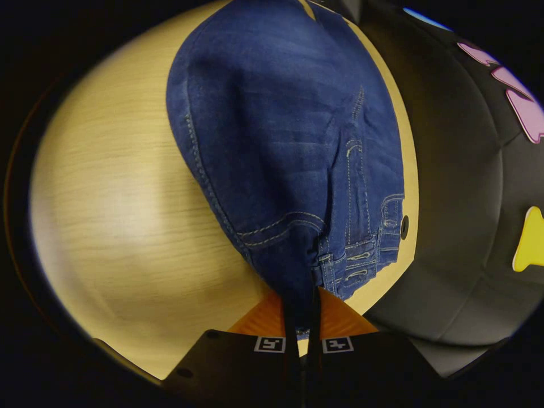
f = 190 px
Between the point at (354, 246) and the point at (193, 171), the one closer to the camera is the point at (193, 171).
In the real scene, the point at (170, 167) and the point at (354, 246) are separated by 176 millimeters, point to point.
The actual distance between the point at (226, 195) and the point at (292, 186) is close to 47 millimeters.
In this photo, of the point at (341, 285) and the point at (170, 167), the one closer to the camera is the point at (170, 167).
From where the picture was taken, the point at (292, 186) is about 128 millimeters away.
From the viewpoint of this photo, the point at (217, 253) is 107 millimeters away.
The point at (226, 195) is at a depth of 106 millimeters.
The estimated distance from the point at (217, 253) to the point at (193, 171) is 57 millimeters.
